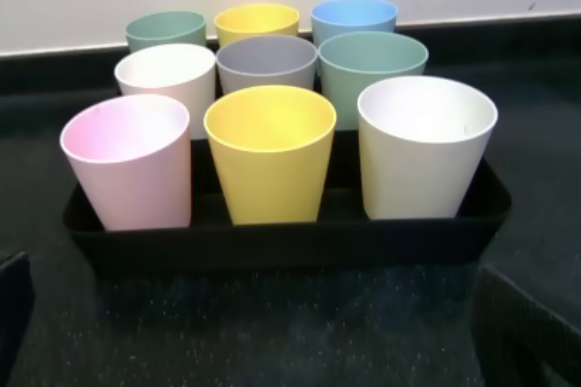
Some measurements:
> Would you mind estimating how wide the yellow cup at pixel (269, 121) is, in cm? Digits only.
6.6
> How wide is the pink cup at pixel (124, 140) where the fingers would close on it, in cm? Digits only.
6.6
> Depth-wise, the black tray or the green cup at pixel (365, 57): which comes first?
black tray
